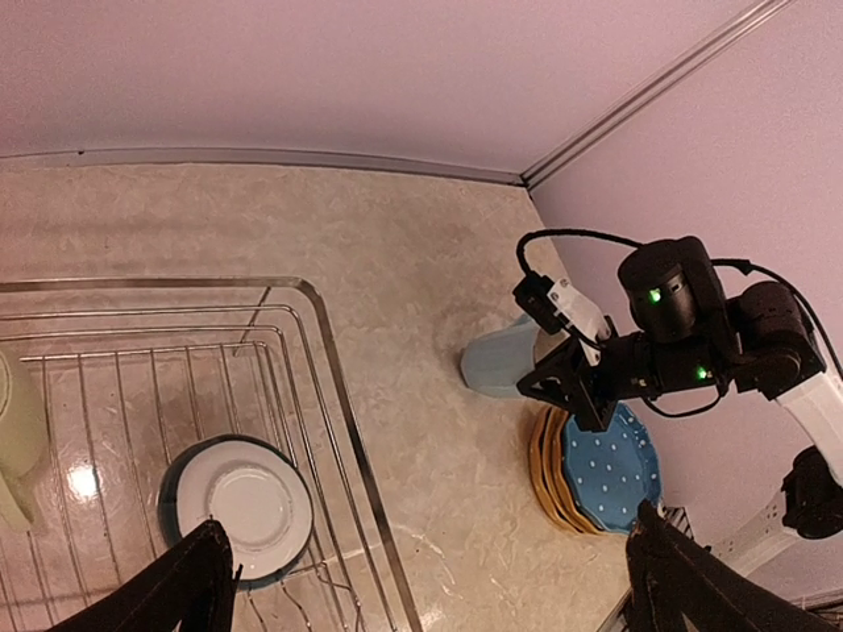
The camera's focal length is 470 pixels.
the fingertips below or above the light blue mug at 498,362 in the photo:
below
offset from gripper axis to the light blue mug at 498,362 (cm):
right 8.1, then down 17.2
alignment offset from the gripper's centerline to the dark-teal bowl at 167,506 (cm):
left 16.1, then down 12.8
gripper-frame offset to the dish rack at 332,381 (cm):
left 8.6, then down 16.0, then forward 30.4
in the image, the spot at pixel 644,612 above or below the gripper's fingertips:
below
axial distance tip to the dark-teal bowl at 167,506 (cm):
10.8
